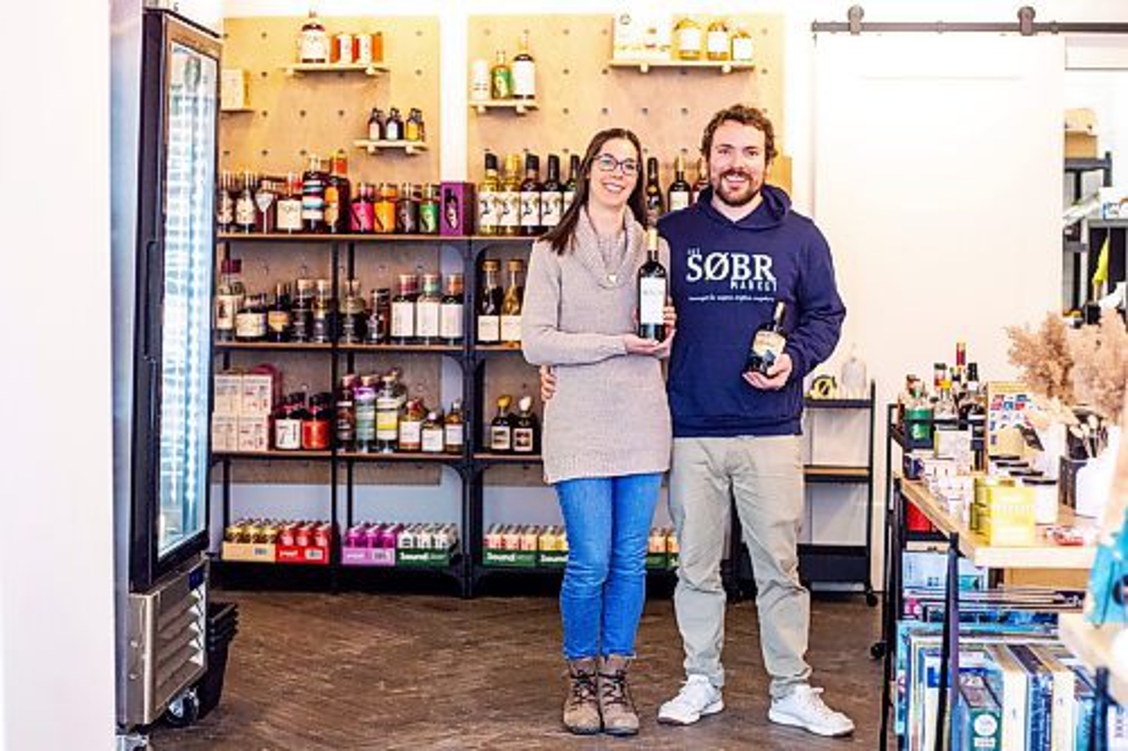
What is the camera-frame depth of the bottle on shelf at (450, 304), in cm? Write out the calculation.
Edges: (453, 273), (451, 343)
Physical size across the line of sight ≈ 30.0 cm
Size in pixels = √((453 - 451)² + (343 - 273)²) = 70 px
Focal length ≈ 1650 px
Distance = focal length × physical size / size in pixels = 1650 × 30.0 / 70 = 707.1 cm
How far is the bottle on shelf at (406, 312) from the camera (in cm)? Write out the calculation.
Edges: (406, 273), (402, 342)
Physical size across the line of sight ≈ 29.7 cm
Size in pixels = √((406 - 402)² + (342 - 273)²) = 69 px
Distance = focal length × physical size / size in pixels = 1650 × 29.7 / 69 = 710.2 cm
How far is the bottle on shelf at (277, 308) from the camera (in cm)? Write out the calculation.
Edges: (279, 283), (278, 341)
Physical size across the line of sight ≈ 25.6 cm
Size in pixels = √((279 - 278)² + (341 - 283)²) = 58 px
Distance = focal length × physical size / size in pixels = 1650 × 25.6 / 58 = 728.3 cm
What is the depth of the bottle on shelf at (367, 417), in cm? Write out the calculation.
Edges: (365, 374), (365, 452)
Physical size across the line of sight ≈ 33.7 cm
Size in pixels = 452 - 374 = 78 px
Distance = focal length × physical size / size in pixels = 1650 × 33.7 / 78 = 712.9 cm
